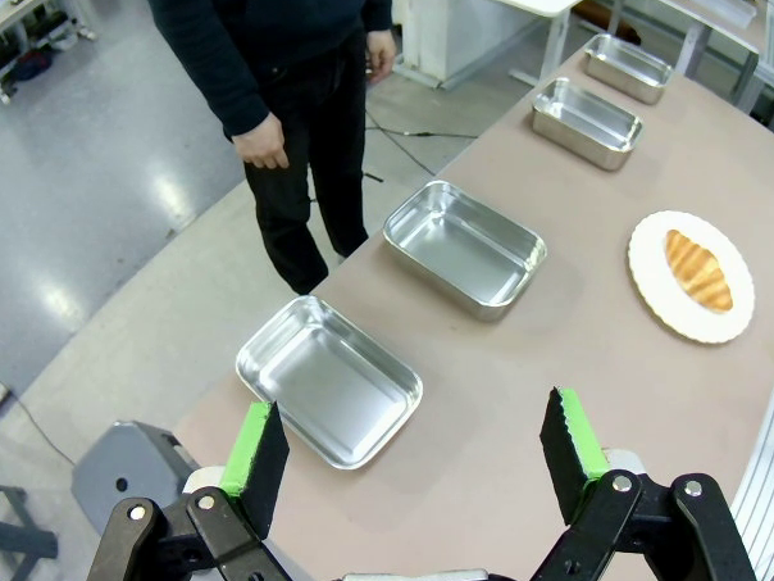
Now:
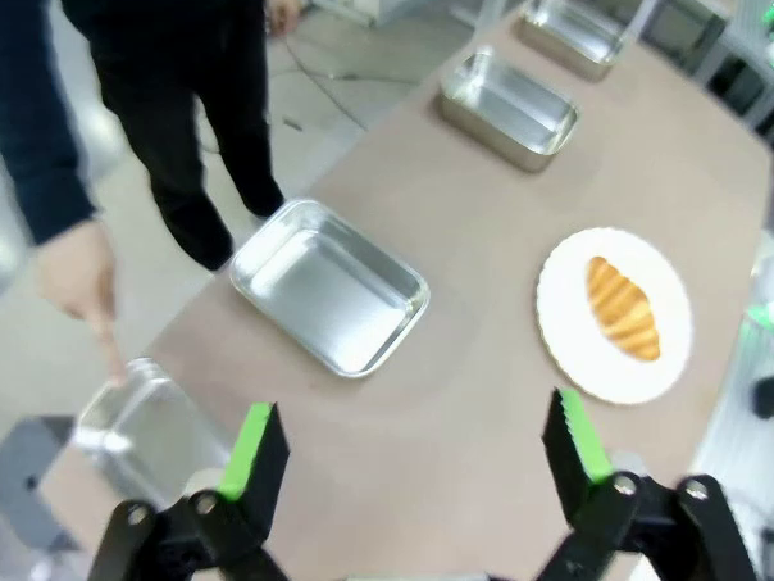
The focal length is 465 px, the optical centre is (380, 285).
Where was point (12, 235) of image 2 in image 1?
[98, 269]
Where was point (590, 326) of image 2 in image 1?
[673, 284]
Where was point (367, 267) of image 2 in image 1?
[491, 235]
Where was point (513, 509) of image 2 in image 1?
[629, 432]
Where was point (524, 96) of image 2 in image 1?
[597, 114]
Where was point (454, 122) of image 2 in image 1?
[544, 134]
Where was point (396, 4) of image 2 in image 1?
[460, 67]
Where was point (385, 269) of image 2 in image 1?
[507, 234]
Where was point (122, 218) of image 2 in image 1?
[212, 258]
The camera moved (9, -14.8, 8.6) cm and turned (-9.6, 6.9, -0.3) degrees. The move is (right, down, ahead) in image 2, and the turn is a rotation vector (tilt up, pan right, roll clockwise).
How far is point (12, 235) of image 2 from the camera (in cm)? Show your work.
Same point in image 1: (98, 269)
Lens distortion: too large to triangulate
Depth ≈ 147.5 cm
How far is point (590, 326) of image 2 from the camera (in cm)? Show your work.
Same point in image 1: (673, 284)
Lens distortion: too large to triangulate
Depth ≈ 50.9 cm
